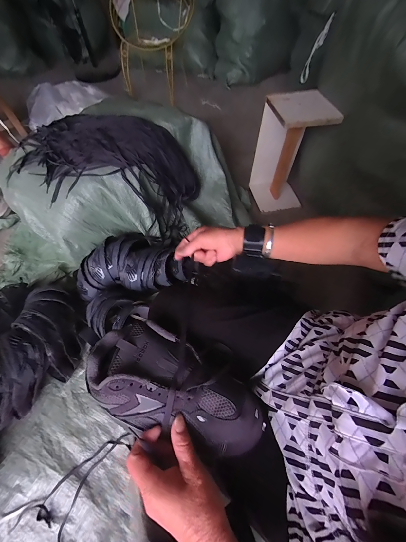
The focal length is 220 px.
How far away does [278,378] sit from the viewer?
13.13 inches

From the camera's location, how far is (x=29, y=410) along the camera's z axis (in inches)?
24.42

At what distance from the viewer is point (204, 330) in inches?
13.69

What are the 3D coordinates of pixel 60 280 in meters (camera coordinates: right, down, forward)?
(-0.532, 0.037, 0.817)

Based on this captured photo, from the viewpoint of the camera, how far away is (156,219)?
0.864m

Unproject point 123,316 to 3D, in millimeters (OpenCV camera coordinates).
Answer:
(-237, 137, 655)

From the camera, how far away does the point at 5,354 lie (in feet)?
1.817

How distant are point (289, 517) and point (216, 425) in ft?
0.436

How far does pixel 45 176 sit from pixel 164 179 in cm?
39.8

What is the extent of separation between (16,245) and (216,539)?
1.183 metres

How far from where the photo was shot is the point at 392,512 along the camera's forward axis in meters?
0.167

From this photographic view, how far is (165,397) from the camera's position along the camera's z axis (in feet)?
0.903

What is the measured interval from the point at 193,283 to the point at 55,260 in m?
0.606

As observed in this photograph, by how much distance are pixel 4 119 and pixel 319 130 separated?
71.15 inches

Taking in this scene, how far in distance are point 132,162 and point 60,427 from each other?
840 millimetres

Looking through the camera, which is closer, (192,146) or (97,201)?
(97,201)

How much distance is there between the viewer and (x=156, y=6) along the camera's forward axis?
5.729 ft

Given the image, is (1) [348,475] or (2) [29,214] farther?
(2) [29,214]

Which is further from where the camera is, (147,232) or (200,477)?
(147,232)

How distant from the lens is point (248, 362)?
355 mm

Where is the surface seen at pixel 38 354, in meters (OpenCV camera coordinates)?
(-0.451, 0.230, 0.601)

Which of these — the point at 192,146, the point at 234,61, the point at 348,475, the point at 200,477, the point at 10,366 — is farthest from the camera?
the point at 234,61

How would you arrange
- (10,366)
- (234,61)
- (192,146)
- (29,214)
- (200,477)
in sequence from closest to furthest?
1. (200,477)
2. (10,366)
3. (29,214)
4. (192,146)
5. (234,61)
